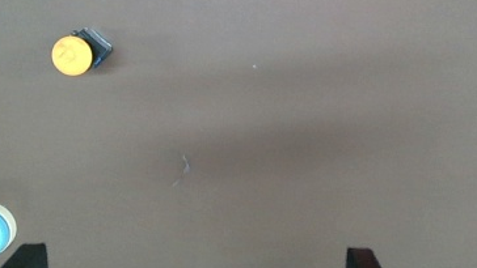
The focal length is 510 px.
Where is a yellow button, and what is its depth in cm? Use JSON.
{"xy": [70, 54], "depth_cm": 48.9}
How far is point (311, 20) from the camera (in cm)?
55.8
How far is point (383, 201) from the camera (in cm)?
59.5
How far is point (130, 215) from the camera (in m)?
0.602
